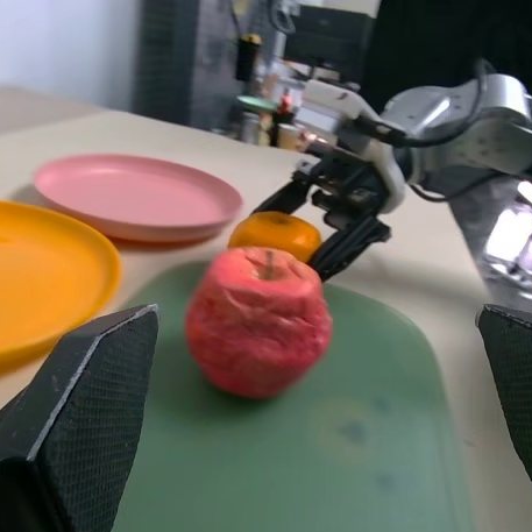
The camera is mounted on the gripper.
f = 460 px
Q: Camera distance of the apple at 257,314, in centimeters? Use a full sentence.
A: Measured from the camera, the apple at 257,314 is 21.5 cm away.
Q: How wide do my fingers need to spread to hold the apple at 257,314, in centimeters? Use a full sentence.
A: The true width of the apple at 257,314 is 6.8 cm.
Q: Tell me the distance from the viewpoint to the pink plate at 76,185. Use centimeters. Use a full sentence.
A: The distance between the lens and the pink plate at 76,185 is 45.4 cm.
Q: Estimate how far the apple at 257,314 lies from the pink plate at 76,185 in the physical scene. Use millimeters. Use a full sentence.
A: The 3D distance between the pink plate at 76,185 and the apple at 257,314 comes to 326 mm.
